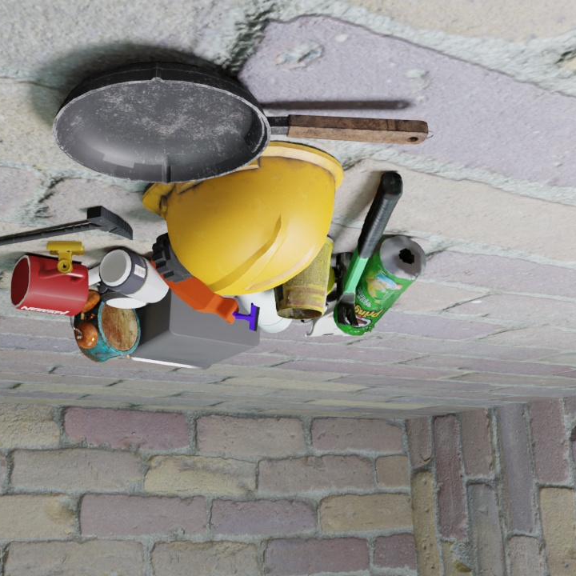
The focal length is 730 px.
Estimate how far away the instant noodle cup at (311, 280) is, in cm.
105.9
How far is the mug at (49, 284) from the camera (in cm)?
113.0
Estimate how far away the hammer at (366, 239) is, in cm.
97.6
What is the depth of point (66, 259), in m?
1.039
